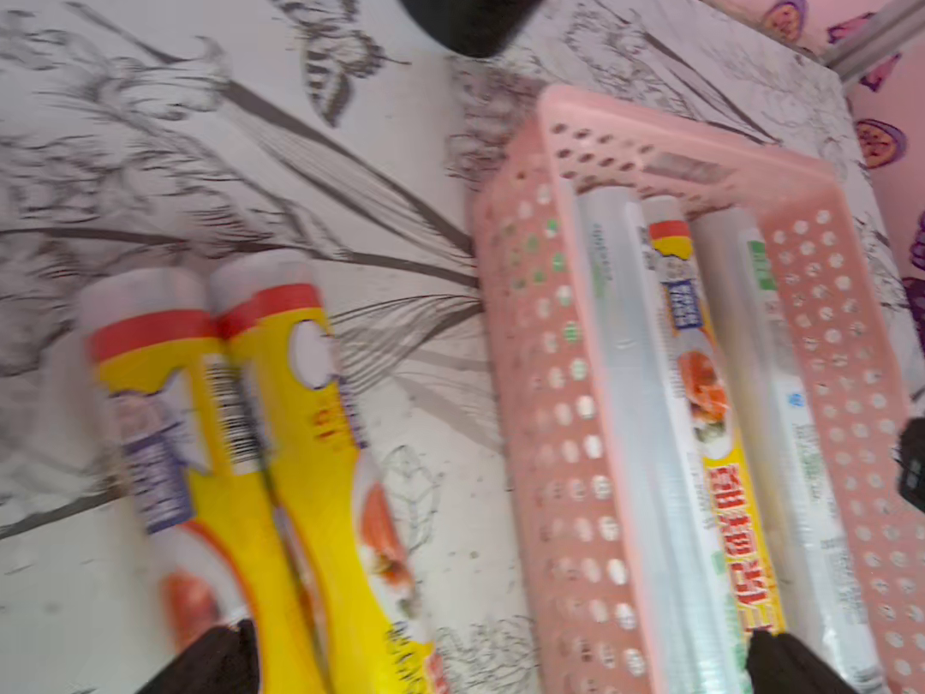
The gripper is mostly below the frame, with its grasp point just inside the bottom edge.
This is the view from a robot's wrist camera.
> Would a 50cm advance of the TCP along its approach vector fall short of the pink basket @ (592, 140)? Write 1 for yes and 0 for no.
0
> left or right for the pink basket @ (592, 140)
Pretty sure it's right.
